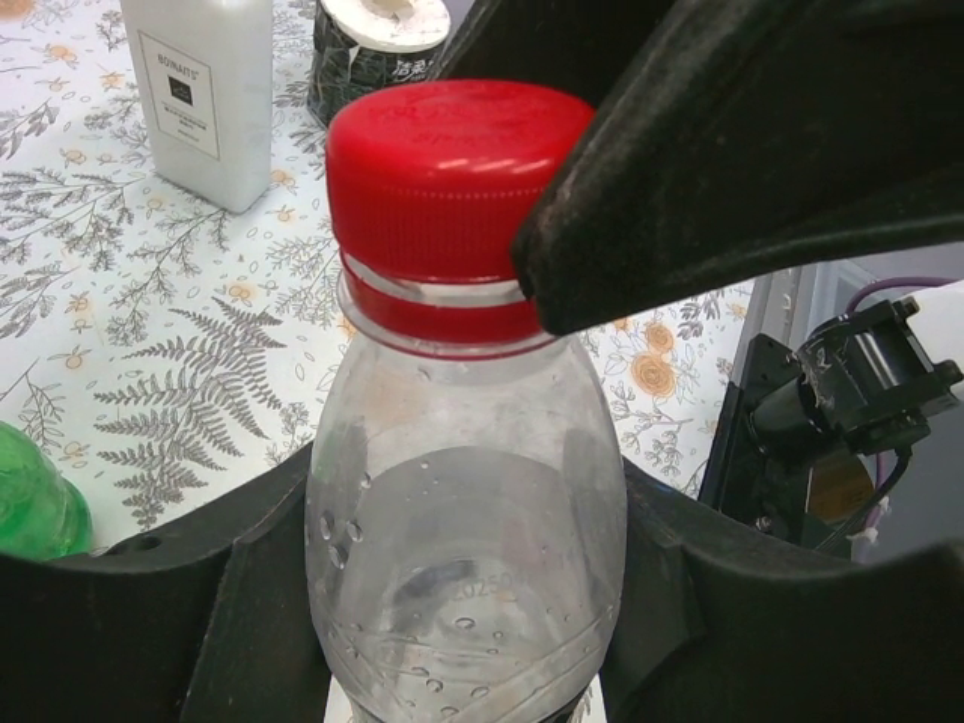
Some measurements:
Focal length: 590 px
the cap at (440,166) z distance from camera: 5.7 cm
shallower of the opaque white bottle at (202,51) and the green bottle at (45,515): the green bottle
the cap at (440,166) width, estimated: 2.4 cm
